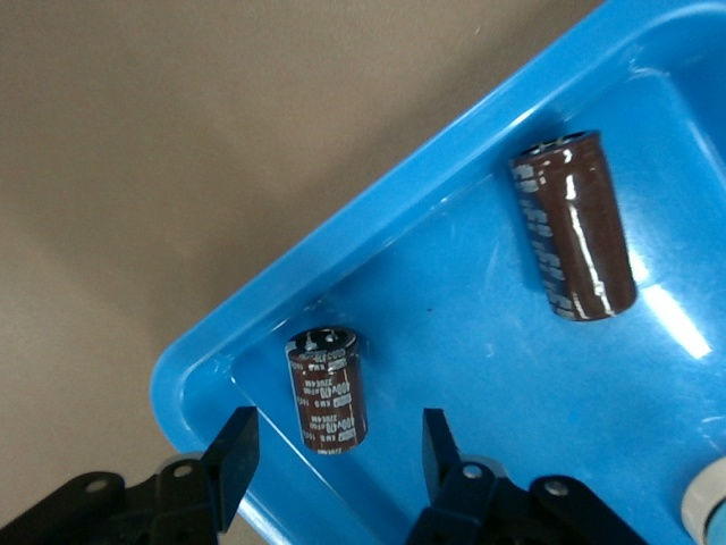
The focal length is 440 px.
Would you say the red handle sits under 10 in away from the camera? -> I can't see the red handle here.
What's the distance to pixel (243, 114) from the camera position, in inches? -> Maybe 6.9 in.
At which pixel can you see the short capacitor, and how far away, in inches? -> (327, 388), 6.8 in
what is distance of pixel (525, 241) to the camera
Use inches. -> About 6.9 in from the camera.
